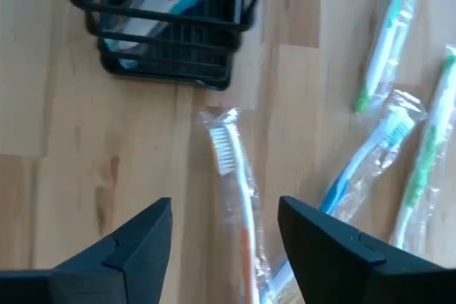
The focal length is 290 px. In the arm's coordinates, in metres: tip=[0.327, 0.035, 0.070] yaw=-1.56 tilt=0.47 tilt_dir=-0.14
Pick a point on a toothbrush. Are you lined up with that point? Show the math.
Toothbrush: at (229, 152)
Where the gripper would land: (211, 199)
Offset right in the image ≈ 0.010 m
Offset up in the image ≈ 0.029 m
Image right, in the arm's axes = (cos(yaw), sin(yaw)) = (cos(-1.56), sin(-1.56)) = (0.011, -1.000)
Image up, in the arm's axes = (-sin(yaw), cos(yaw)) = (1.000, 0.011)
Move = offset right × image right + offset up × image up = 0.010 × (0.011, -1.000) + 0.029 × (1.000, 0.011) = (0.029, -0.010) m
Target = tip + move = (0.327, 0.035) + (0.029, -0.010) = (0.356, 0.025) m
Length of the move = √(0.029² + (-0.010)²) = 0.031 m
Lined up (within 0.02 m)? 0.031 ≥ 0.02, so no
